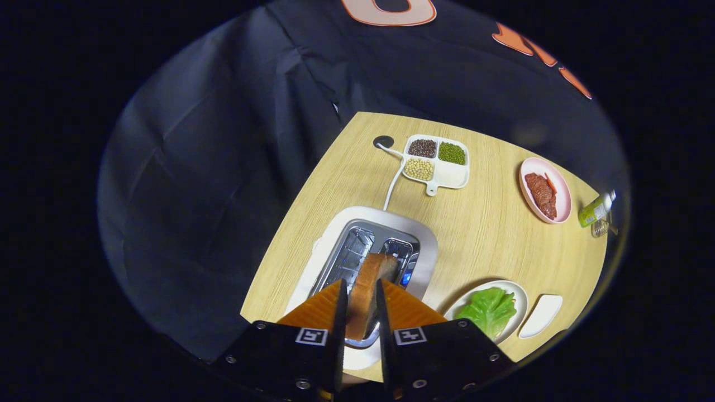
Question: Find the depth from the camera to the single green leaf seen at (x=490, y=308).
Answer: 21.3 cm

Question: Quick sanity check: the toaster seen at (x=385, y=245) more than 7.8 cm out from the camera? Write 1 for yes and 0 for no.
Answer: 1

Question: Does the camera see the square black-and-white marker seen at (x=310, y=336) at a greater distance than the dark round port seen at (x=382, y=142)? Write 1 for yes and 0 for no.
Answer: 0

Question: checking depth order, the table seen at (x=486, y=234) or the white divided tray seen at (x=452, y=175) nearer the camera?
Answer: The table

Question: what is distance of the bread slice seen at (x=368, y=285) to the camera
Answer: 11.7 cm

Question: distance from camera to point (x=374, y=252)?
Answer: 18.1 cm

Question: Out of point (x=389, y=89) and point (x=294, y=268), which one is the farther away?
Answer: Point (x=389, y=89)

